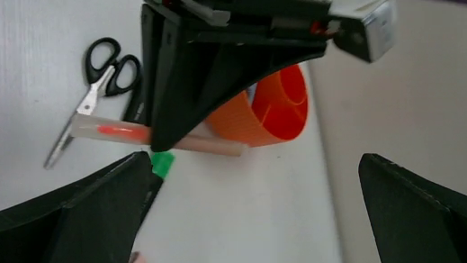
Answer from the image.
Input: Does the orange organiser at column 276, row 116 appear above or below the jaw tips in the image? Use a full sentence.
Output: In the image, the orange organiser at column 276, row 116 is above the jaw tips.
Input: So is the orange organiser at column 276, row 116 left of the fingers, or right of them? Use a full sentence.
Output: The orange organiser at column 276, row 116 lies to the gripper's right.
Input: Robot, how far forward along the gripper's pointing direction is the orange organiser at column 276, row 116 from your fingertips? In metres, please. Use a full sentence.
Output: Moving straight along its axis, the tool tip reaches the level of the orange organiser at column 276, row 116 after 0.235 m.
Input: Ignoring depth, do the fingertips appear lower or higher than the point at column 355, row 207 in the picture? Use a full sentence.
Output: The fingertips are higher in the picture.
